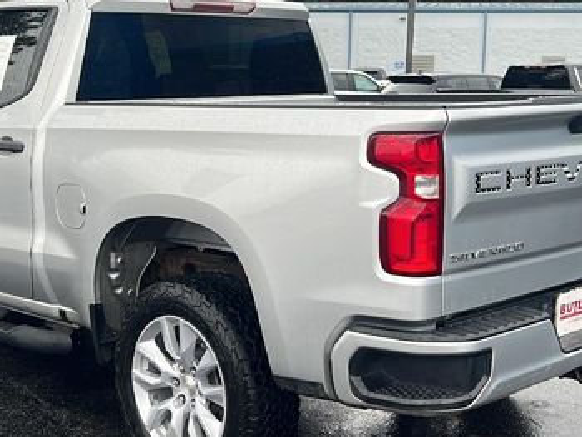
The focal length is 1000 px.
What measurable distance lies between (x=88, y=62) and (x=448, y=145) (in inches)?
77.7

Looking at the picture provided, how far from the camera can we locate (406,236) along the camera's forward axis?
3.18m

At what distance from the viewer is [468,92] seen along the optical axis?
16.6ft

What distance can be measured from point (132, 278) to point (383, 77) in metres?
26.5

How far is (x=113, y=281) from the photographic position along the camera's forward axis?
4252 millimetres

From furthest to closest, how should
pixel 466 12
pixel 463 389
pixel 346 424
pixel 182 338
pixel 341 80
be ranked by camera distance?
pixel 466 12
pixel 341 80
pixel 346 424
pixel 182 338
pixel 463 389

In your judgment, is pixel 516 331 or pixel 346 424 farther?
pixel 346 424

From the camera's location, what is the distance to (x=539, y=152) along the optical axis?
3.52 metres

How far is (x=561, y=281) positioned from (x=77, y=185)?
77.5 inches

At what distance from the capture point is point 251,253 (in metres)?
3.56

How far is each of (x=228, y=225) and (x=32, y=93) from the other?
1.39 meters

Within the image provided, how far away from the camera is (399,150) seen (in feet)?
10.4

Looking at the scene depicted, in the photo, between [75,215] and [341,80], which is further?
[341,80]

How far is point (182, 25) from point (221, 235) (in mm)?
1572

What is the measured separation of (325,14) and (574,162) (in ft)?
156

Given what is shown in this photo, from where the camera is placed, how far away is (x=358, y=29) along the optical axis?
48.7 m

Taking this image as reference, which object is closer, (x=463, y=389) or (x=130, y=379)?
(x=463, y=389)

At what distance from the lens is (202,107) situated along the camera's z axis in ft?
12.3

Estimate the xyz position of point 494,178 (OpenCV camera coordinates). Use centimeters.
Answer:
(67, -13, 333)

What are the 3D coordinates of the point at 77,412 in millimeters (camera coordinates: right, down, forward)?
(-1013, 920, 4743)

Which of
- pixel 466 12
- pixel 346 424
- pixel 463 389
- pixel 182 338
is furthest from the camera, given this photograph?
pixel 466 12

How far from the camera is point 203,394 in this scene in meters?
3.84

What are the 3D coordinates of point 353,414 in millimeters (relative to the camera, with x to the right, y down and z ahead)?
(296, 939, 4879)
